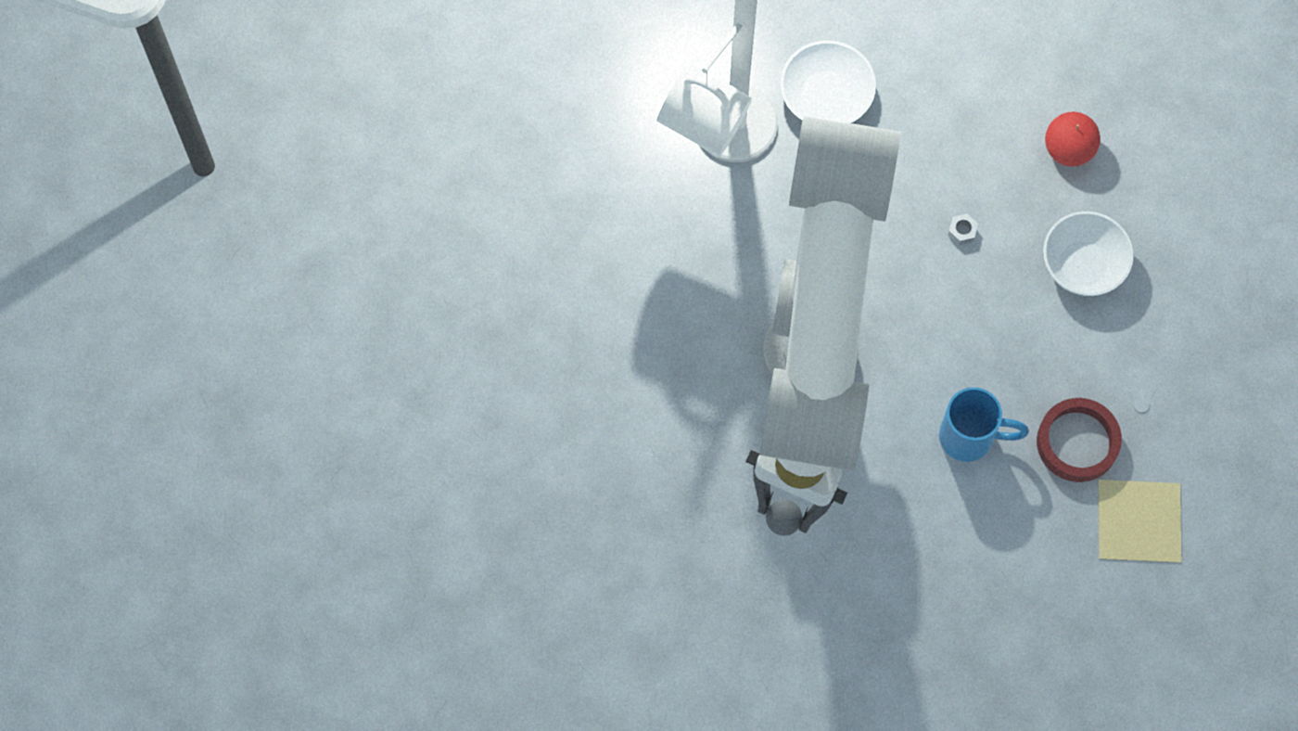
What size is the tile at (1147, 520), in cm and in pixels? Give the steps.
Actual size ≈ 9.7 cm
Edge pixels: (1099, 520), (1180, 520)
Apparent size = 1180 − 1099 = 81 px
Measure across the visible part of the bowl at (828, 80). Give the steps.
Actual size ≈ 11.6 cm
Edge pixels: (782, 77), (874, 84)
Apparent size = √((874 − 782)² + (84 − 77)²) = 92 px
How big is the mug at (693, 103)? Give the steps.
Actual size ≈ 9.0 cm
Edge pixels: (669, 90), (737, 128)
Apparent size = √((737 − 669)² + (128 − 90)²) = 78 px
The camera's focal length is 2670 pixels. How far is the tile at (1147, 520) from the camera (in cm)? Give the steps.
Depth = focal length × actual size / apparent size = 2670 × 9.7 / 81 = 319.7 cm
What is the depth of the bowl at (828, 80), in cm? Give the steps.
Depth = focal length × actual size / apparent size = 2670 × 11.6 / 92 = 336.7 cm
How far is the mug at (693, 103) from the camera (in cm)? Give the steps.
Depth = focal length × actual size / apparent size = 2670 × 9.0 / 78 = 308.1 cm
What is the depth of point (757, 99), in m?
3.339
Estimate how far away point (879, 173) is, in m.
2.537
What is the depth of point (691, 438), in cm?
321.1
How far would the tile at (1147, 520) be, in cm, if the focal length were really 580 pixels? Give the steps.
Depth = focal length × actual size / apparent size = 580 × 9.7 / 81 = 69.5 cm
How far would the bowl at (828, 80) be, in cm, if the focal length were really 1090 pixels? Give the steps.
Depth = focal length × actual size / apparent size = 1090 × 11.6 / 92 = 137.4 cm
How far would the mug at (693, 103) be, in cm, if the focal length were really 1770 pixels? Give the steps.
Depth = focal length × actual size / apparent size = 1770 × 9.0 / 78 = 204.2 cm
